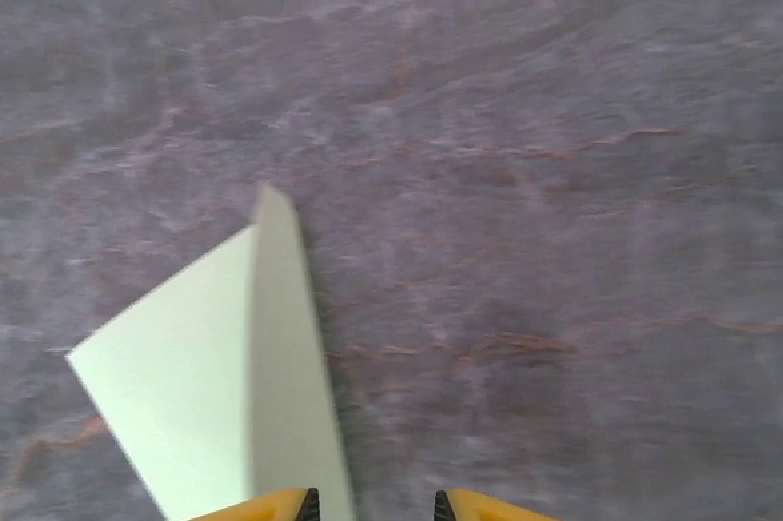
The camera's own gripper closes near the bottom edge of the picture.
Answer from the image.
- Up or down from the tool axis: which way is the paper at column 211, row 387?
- You'd move down.
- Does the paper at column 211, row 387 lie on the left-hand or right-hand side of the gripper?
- I'm going with left.
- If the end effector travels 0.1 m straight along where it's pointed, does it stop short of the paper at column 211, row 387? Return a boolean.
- False
